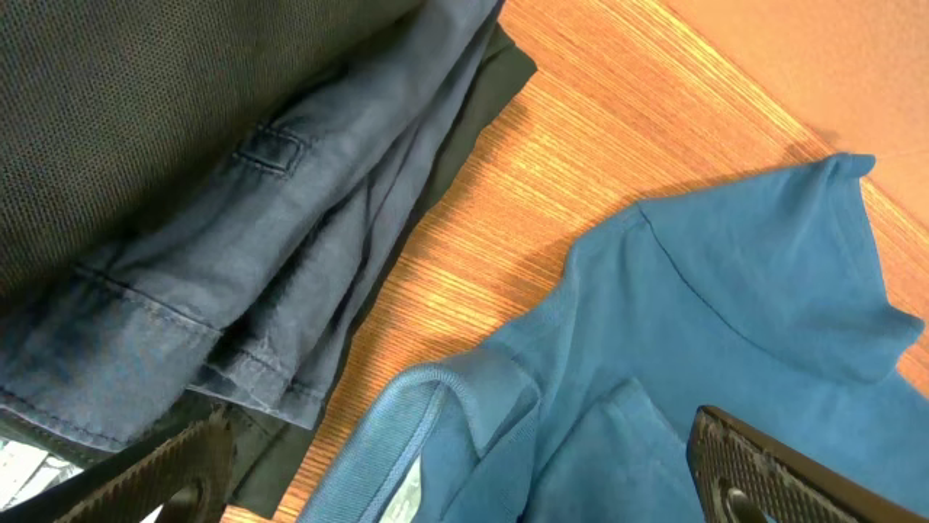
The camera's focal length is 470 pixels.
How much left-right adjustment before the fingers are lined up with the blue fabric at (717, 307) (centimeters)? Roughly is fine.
17cm right
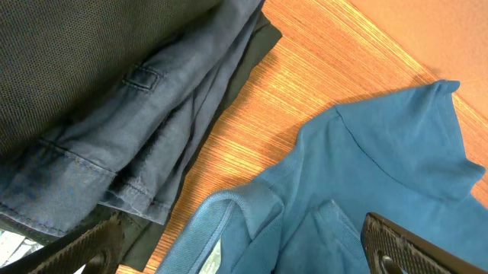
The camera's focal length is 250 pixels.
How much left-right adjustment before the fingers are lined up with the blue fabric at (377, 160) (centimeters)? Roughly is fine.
17cm right
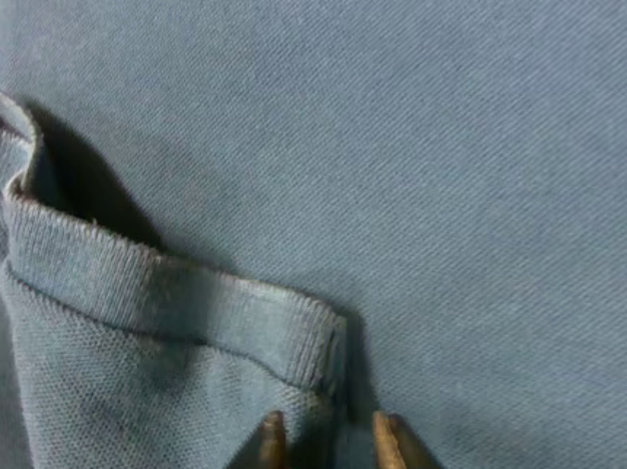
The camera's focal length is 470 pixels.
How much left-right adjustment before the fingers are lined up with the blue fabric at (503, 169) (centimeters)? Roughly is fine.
4cm right
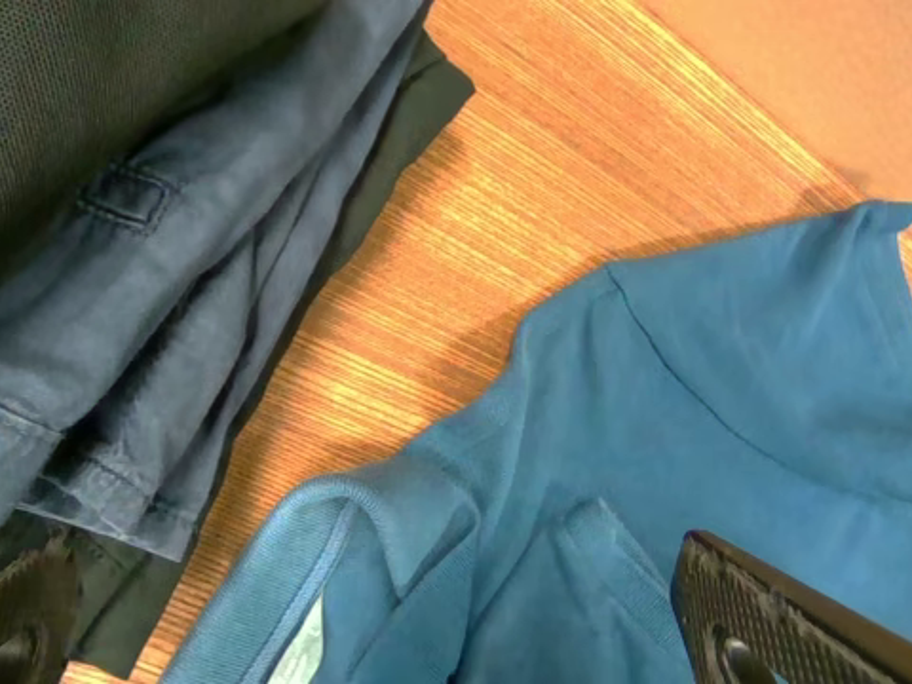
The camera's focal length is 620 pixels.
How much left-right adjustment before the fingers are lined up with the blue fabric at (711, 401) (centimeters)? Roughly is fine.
17cm right
